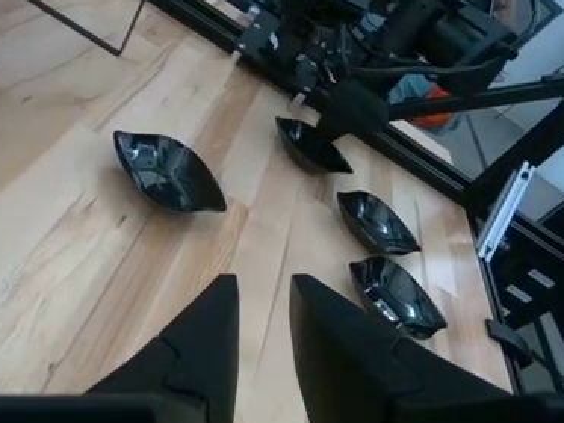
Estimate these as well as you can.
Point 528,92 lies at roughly 27 inches from the camera.
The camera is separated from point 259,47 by 27 inches.
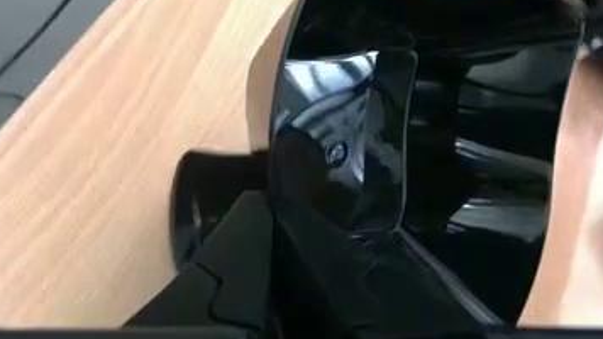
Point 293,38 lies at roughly 5 inches from the camera.
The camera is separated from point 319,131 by 5 inches.
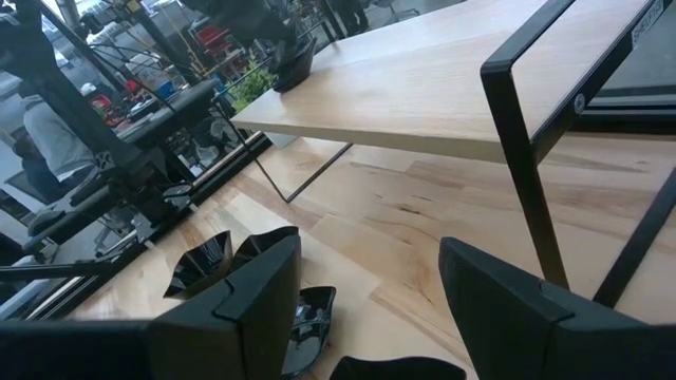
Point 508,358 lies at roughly 3 inches from the camera.
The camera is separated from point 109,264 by 25 inches.
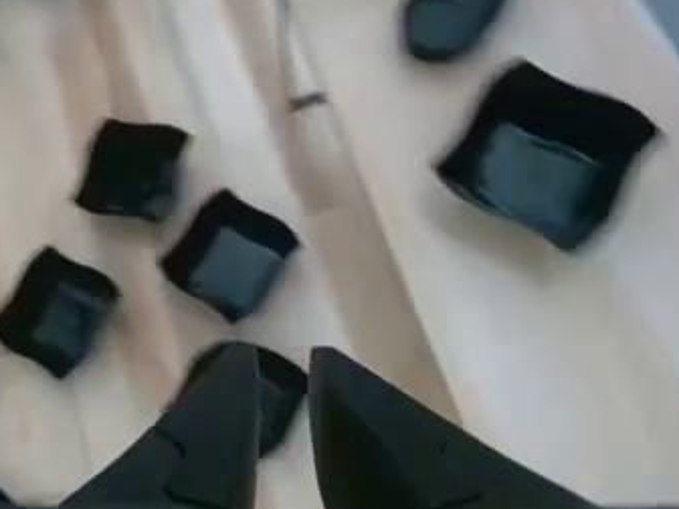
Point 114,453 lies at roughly 19 inches from the camera.
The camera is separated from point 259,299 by 21 inches.
